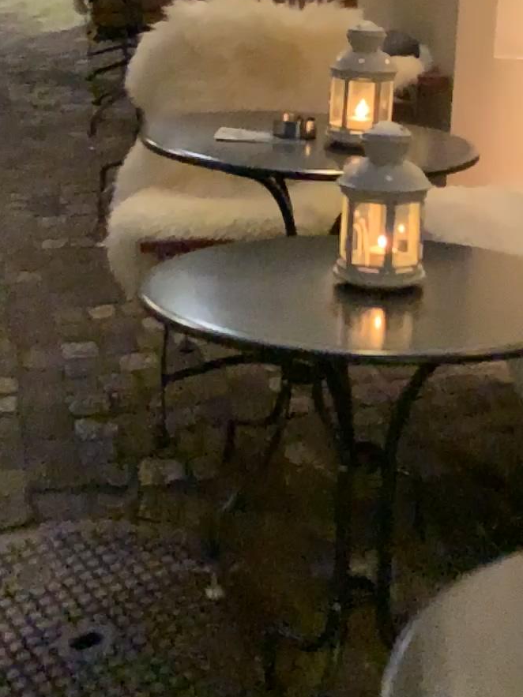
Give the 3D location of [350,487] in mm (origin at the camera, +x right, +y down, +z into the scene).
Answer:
(157, 243, 2232)

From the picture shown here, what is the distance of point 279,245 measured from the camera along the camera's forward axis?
1.91m

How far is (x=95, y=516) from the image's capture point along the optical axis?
96.6 inches

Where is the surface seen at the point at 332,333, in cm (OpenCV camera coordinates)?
(8, -2, 142)

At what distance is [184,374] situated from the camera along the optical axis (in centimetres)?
285

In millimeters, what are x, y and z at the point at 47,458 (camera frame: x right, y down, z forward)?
(-438, 223, 2631)

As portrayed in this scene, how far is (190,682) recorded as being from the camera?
2.04 meters

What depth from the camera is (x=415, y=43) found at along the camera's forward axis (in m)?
3.83

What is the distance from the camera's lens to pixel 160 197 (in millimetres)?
2584

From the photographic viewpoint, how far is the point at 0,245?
12.1ft

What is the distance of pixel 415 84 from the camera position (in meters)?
3.68

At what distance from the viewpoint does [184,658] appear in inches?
82.3
